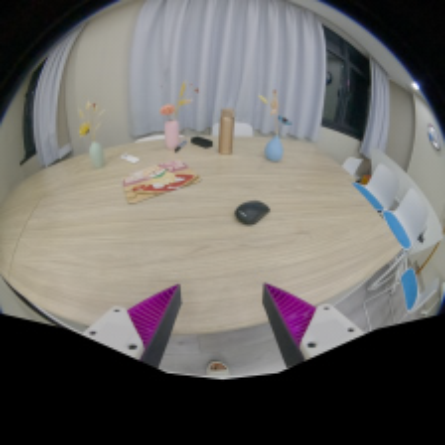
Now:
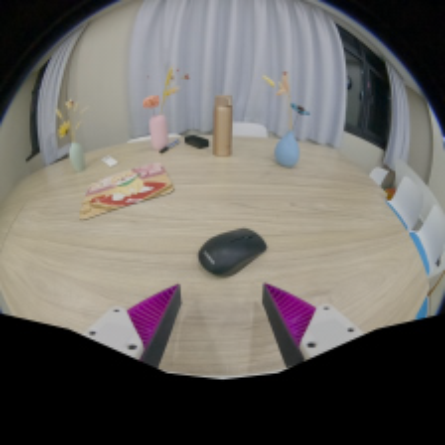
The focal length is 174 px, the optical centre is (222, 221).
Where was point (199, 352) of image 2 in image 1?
[248, 263]
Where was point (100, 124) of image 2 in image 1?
[100, 124]
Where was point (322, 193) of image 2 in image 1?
[300, 179]
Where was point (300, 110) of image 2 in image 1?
[285, 120]
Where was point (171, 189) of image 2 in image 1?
[200, 179]
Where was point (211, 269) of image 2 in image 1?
[244, 220]
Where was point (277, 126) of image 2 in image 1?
[261, 124]
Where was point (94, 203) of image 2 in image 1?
[137, 191]
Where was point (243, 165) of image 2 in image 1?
[243, 161]
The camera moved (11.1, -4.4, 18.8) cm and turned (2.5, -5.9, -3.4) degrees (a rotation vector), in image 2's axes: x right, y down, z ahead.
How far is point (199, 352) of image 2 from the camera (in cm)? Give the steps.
Match in image 1: (248, 263)
Lens distortion: too large to triangulate
Depth ≈ 15.6 cm
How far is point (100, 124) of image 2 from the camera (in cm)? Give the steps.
Match in image 1: (100, 124)
Lens distortion: too large to triangulate
Depth ≈ 95.5 cm
